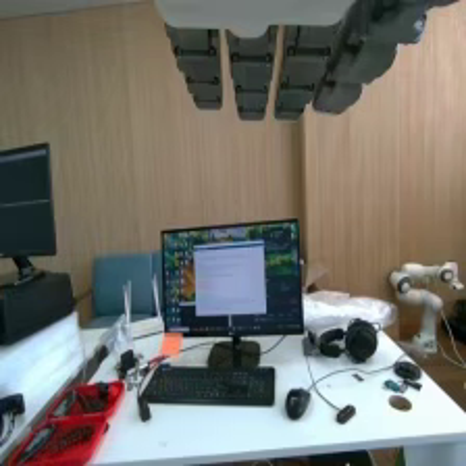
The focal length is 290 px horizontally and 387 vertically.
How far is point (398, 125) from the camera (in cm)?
256.8
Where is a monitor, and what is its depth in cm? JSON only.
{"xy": [231, 279], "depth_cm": 109.9}
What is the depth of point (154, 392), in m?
0.952
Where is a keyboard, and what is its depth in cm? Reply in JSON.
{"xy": [209, 385], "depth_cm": 95.7}
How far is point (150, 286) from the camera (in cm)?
254.1
